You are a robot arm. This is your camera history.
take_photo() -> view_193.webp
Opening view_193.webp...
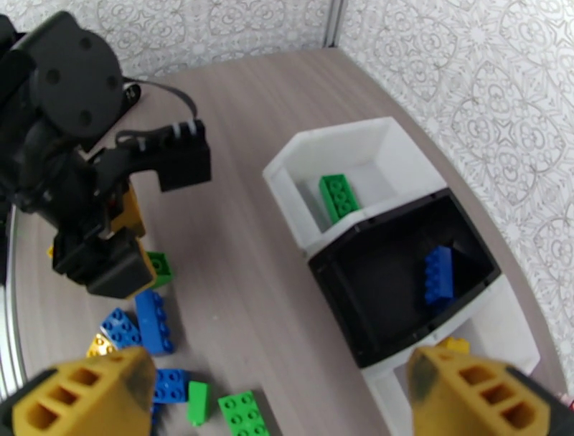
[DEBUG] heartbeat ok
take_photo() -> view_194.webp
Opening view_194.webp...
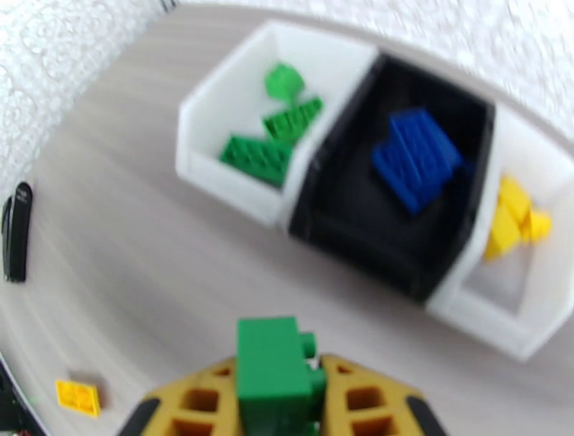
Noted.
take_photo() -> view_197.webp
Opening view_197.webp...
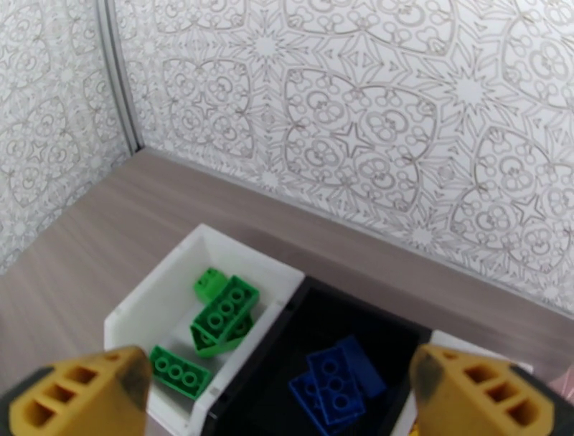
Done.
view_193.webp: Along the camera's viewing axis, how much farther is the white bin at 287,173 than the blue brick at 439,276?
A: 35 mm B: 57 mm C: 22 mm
B
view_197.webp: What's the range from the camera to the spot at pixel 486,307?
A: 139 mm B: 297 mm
B
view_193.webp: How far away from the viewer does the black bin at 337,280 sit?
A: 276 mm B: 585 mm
A
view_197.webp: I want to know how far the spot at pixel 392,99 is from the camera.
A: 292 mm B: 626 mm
A
